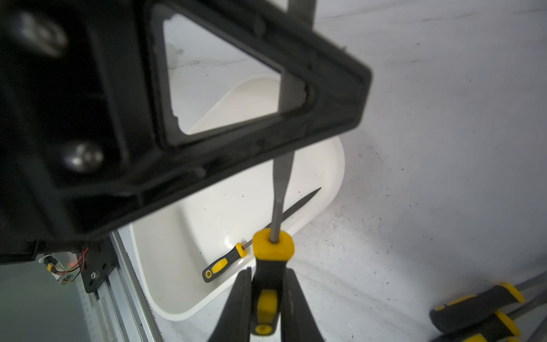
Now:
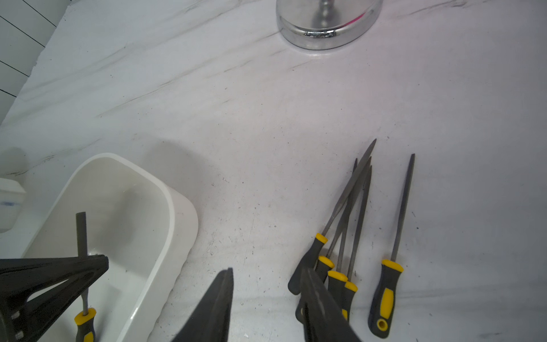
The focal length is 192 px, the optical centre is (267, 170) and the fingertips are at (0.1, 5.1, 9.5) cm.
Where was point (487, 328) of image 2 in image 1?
out of view
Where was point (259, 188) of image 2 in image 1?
[423, 185]
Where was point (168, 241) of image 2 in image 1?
[327, 189]
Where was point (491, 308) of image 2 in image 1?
out of view
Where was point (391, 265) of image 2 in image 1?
out of view
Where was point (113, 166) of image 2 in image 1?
[267, 92]
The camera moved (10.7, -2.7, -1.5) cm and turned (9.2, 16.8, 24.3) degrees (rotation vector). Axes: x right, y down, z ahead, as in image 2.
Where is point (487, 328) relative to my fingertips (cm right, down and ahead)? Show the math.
Same point in image 1: out of view, so can't triangulate
Estimated depth ~ 16.4 cm
Right of the camera ~ 19.0 cm
Down from the camera ~ 12.6 cm
Offset = (right, down, depth) - fingertips = (19.0, 12.6, 16.4) - (0.1, 5.1, 9.5) = (18.9, 7.5, 6.9) cm
Between the fingers? no
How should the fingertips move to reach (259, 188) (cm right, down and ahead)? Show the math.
Same point in image 1: (423, 185)
Lens distortion: small
Corrected for the turn = (423, 185) rotated by (-9.2, -16.8, -24.3) degrees = (347, 166)
Parallax in x = 347 - 259 = 88 px
Pixels from centre = 347 - 267 = 80 px
Depth = (focal length * move right - pixels from centre * move ahead) / parallax = (192 * 10.7 - 80 * (-1.5)) / 88 = (2054.4 - (-120)) / 88 = 2174.4 / 88 = 24.7 cm
Right of the camera ~ -1.0 cm
Down from the camera ~ 2.1 cm
Offset = (right, down, depth) - fingertips = (-1.0, 2.1, 24.7) - (0.1, 5.1, 9.5) = (-1.1, -3.0, 15.2) cm
Between the fingers? no
